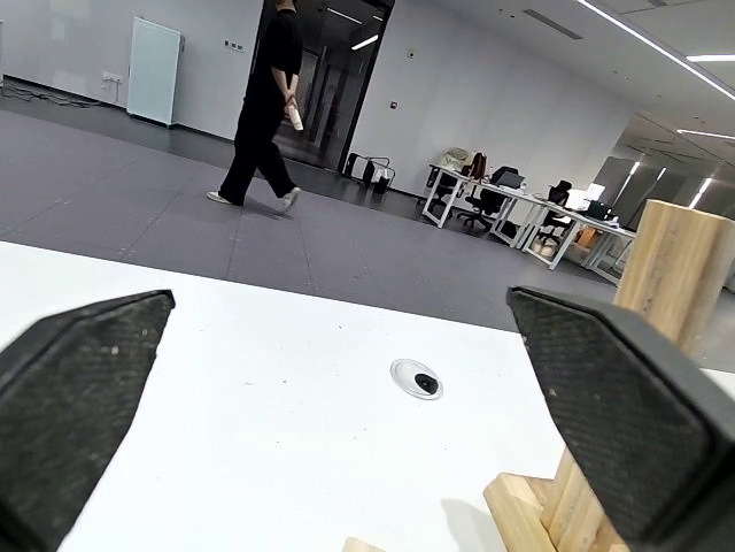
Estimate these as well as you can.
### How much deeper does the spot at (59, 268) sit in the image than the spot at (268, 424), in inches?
3.2

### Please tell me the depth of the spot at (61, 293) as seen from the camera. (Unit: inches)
12.6

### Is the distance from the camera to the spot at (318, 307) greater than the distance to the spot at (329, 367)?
yep

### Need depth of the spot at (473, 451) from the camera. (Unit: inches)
12.5

